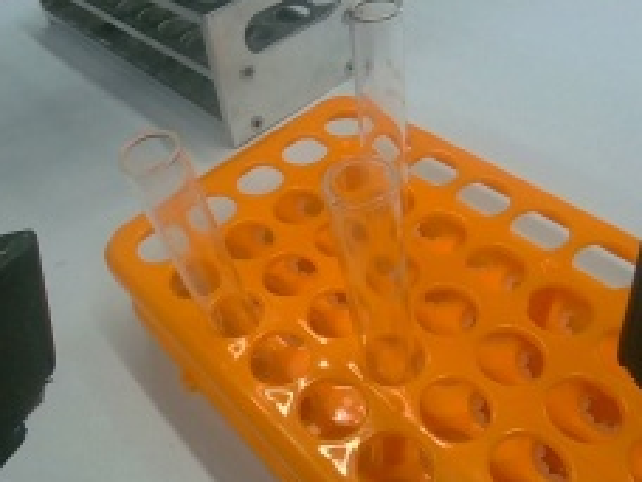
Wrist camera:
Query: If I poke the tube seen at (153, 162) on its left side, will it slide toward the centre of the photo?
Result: yes
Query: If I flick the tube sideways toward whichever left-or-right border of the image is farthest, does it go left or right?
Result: right
